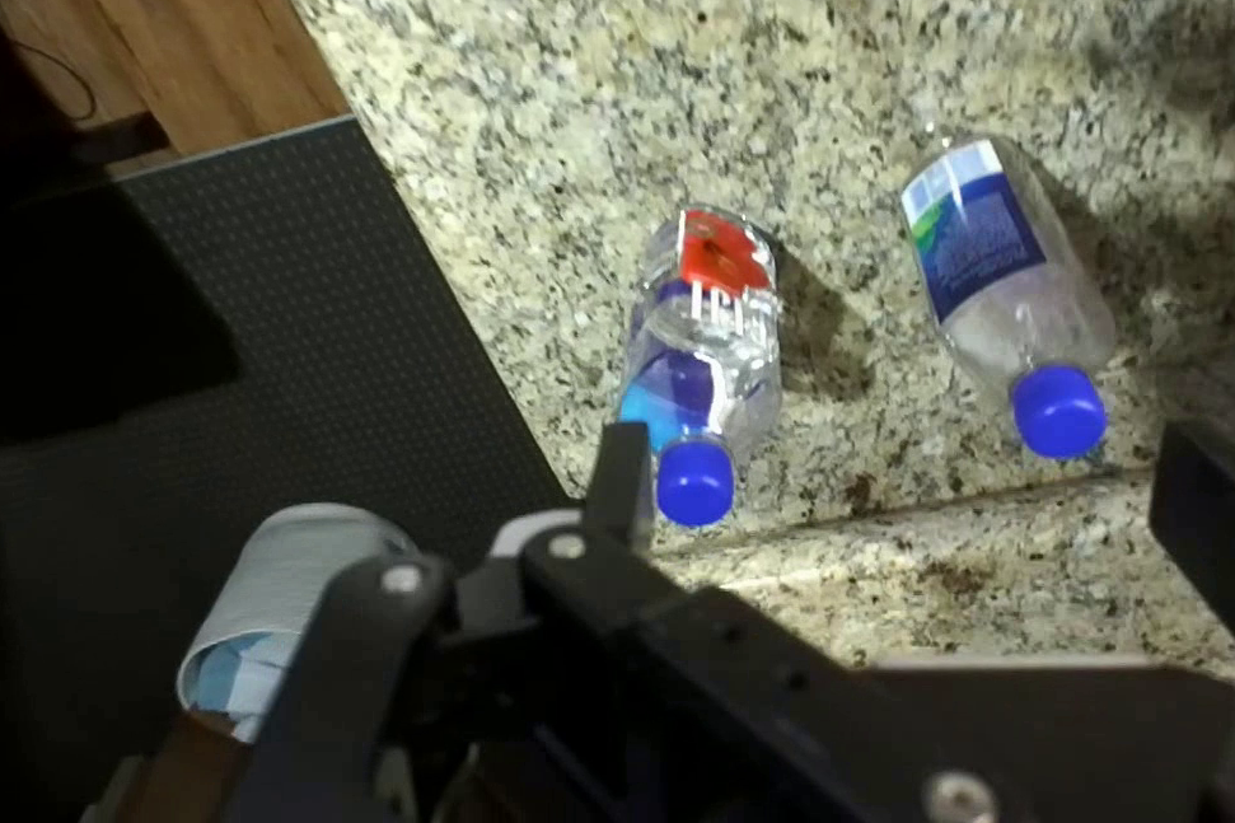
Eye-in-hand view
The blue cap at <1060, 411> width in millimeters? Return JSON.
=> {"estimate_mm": 30}
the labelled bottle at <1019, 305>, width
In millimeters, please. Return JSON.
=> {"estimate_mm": 59}
